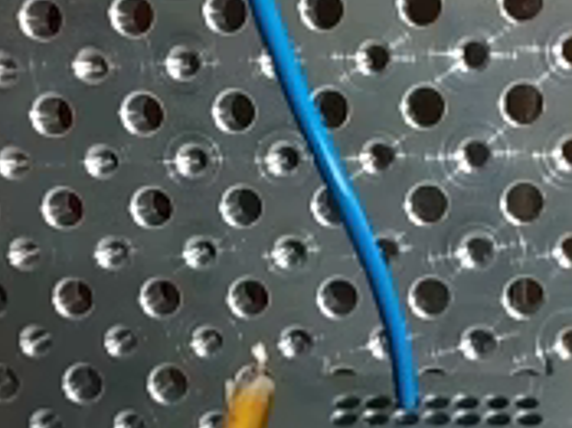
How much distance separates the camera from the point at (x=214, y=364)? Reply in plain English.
In camera coordinates, the point at (x=214, y=364) has a depth of 0.221 meters.
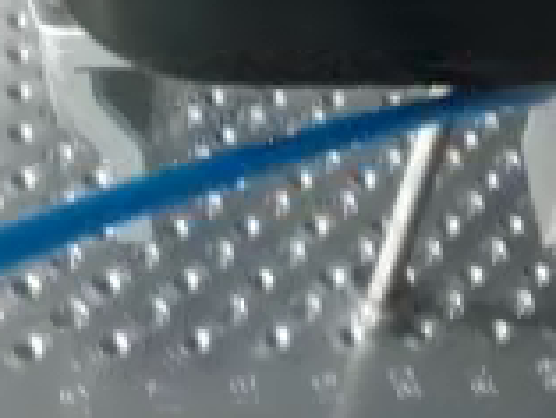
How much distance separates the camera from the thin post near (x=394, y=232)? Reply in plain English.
In camera coordinates, the thin post near (x=394, y=232) has a depth of 0.263 meters.
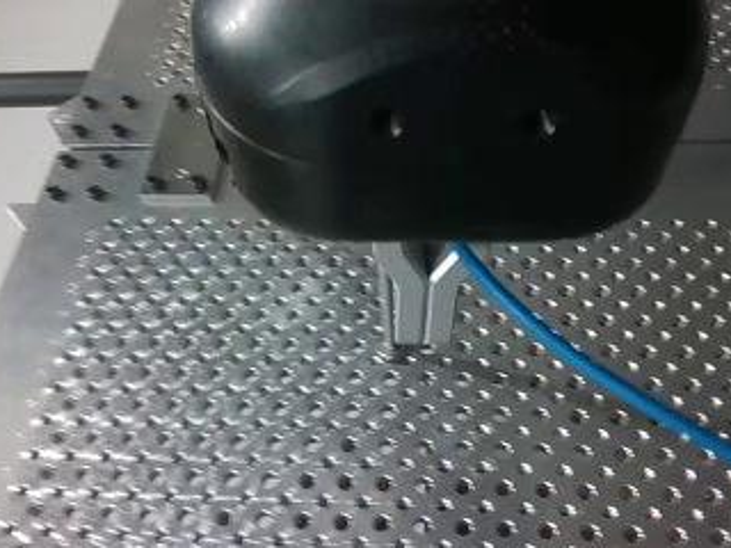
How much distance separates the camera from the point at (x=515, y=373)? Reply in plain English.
In camera coordinates, the point at (x=515, y=373) has a depth of 0.381 meters.
